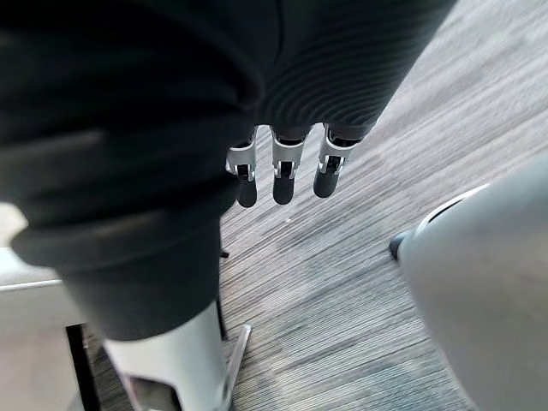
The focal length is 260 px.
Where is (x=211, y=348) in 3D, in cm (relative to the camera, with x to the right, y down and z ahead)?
(-1.5, 3.7, 7.1)

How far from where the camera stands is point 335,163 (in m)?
0.136

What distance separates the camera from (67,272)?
0.169 feet

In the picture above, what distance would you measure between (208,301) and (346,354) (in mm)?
581

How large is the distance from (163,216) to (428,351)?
23.76 inches

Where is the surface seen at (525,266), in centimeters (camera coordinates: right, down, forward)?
(15.1, 2.9, 14.8)

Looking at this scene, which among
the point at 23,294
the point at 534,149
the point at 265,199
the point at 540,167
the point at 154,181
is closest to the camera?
the point at 154,181

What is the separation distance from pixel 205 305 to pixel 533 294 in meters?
0.187

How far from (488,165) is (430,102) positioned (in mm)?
170

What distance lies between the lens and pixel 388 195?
0.549m

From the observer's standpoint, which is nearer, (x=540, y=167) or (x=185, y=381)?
(x=185, y=381)

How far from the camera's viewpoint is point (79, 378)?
0.746m

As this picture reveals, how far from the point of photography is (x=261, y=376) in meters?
0.620

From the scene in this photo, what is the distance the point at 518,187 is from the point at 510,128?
458mm

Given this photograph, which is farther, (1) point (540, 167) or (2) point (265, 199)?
(2) point (265, 199)

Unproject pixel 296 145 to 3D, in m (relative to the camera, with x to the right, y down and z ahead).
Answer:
(0.015, -0.035, 0.128)

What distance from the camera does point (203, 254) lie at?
0.062 metres

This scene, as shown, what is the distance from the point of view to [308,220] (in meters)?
0.619

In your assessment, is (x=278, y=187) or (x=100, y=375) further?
(x=100, y=375)

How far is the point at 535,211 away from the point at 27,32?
0.222m

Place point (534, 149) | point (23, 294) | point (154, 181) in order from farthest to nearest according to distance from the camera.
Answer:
point (534, 149)
point (23, 294)
point (154, 181)

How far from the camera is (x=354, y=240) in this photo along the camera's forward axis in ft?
1.869

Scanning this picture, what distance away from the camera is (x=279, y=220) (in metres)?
0.651
